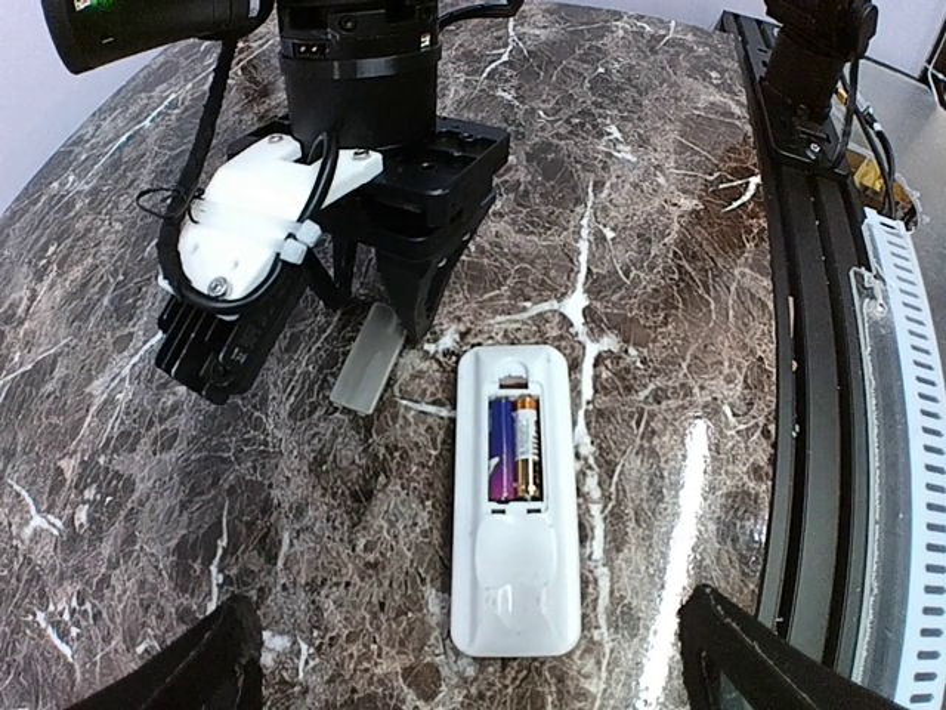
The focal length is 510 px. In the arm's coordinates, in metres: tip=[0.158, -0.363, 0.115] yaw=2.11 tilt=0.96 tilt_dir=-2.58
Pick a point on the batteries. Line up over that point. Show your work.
Batteries: pixel (513, 448)
Spot straight below the gripper: (483, 629)
Gap right in the picture ~ 0.014 m
Gap up in the picture ~ 0.070 m
Picture right, in the arm's axes = (cos(yaw), sin(yaw)) = (cos(2.11), sin(2.11)) = (-0.513, 0.858)
Picture up, in the arm's axes = (-sin(yaw), cos(yaw)) = (-0.858, -0.513)
Move = gap right * picture right + gap up * picture up = 0.014 * (-0.513, 0.858) + 0.070 * (-0.858, -0.513) = (-0.067, -0.024) m
Goal = tip + move = (0.158, -0.363) + (-0.067, -0.024) = (0.091, -0.387) m
Distance to move = sqrt((-0.067)**2 + (-0.024)**2) = 0.071 m
Lined up before moving (within 0.02 m)? 0.071 >= 0.02, so no
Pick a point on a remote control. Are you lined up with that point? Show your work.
Remote control: pixel (516, 505)
Spot straight below the gripper: (483, 629)
Gap right in the picture ~ 0.013 m
Gap up in the picture ~ 0.047 m
Picture right, in the arm's axes = (cos(yaw), sin(yaw)) = (cos(2.11), sin(2.11)) = (-0.513, 0.858)
Picture up, in the arm's axes = (-sin(yaw), cos(yaw)) = (-0.858, -0.513)
Move = gap right * picture right + gap up * picture up = 0.013 * (-0.513, 0.858) + 0.047 * (-0.858, -0.513) = (-0.047, -0.013) m
Goal = tip + move = (0.158, -0.363) + (-0.047, -0.013) = (0.111, -0.376) m
Distance to move = sqrt((-0.047)**2 + (-0.013)**2) = 0.049 m
Lined up (within 0.02 m)? 0.049 >= 0.02, so no
